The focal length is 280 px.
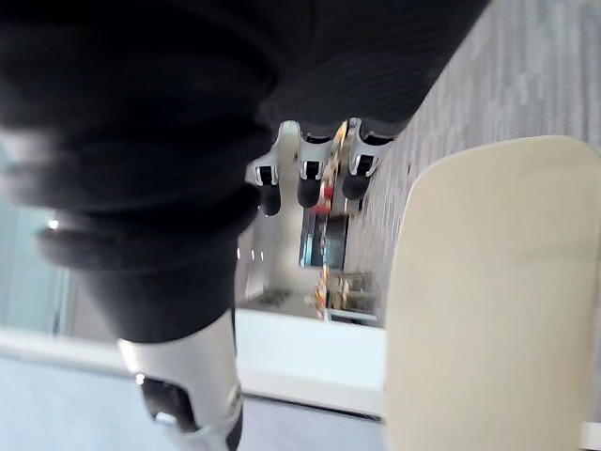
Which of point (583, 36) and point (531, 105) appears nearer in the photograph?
point (583, 36)

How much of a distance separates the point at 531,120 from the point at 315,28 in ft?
5.059

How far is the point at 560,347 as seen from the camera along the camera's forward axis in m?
0.288

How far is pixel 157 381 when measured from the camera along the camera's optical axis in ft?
0.241

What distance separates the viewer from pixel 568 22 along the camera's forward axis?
944 millimetres

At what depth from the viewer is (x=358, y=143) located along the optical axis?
11.6cm

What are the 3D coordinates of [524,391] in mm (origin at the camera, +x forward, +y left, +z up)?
(286, -238, -158)

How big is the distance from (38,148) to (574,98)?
139.7 centimetres

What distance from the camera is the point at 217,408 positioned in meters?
0.086

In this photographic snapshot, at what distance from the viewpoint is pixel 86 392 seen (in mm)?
491

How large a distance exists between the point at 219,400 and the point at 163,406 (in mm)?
16

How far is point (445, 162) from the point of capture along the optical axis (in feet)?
1.077

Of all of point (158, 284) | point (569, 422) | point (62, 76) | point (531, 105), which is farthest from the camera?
point (531, 105)

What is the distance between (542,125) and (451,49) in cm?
144.3

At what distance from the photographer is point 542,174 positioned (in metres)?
0.289

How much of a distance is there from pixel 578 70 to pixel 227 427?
1.407 m

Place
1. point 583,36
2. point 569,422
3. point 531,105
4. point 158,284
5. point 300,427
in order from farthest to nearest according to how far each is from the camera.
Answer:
point 531,105 > point 583,36 > point 300,427 > point 569,422 > point 158,284

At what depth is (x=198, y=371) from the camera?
0.247ft

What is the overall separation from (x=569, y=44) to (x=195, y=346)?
4.895 feet

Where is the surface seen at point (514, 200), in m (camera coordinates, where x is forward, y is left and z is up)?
(0.301, -0.237, 0.038)

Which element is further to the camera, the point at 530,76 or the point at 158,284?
the point at 530,76

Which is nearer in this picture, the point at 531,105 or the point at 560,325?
the point at 560,325

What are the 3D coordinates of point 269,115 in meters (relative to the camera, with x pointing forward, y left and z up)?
(0.066, 0.005, 0.028)
